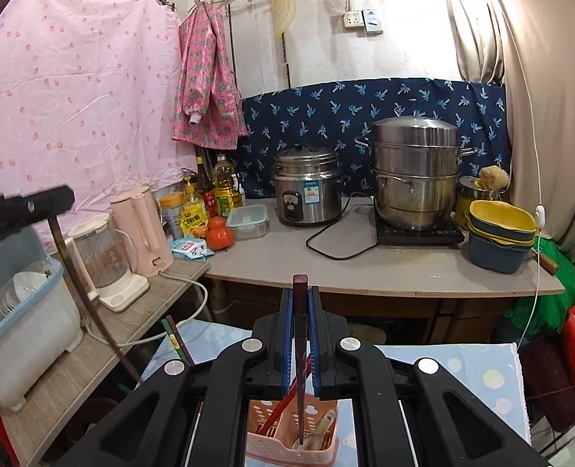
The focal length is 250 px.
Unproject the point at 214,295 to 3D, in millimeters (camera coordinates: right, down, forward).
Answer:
(-268, 224, 866)

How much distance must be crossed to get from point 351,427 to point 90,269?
26.50 inches

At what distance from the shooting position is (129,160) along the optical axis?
31.62 inches

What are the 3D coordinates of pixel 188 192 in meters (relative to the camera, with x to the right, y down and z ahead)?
(-0.371, -0.152, 0.885)

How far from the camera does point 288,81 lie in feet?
3.398

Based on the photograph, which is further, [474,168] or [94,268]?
[474,168]

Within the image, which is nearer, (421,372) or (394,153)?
(421,372)

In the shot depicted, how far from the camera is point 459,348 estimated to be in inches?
14.50

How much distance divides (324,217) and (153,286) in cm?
60.3

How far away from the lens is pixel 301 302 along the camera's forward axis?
115 mm

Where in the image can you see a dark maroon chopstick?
[299,350]

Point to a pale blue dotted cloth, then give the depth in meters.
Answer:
[461, 366], 0.329 meters

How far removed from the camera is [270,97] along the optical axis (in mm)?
995

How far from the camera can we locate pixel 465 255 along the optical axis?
23.64 inches

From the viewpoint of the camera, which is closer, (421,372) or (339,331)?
(421,372)

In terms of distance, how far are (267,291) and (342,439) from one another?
22.55 inches

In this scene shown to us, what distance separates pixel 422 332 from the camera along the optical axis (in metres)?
0.753

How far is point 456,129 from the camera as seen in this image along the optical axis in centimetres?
54.4

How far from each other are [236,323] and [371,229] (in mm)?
622
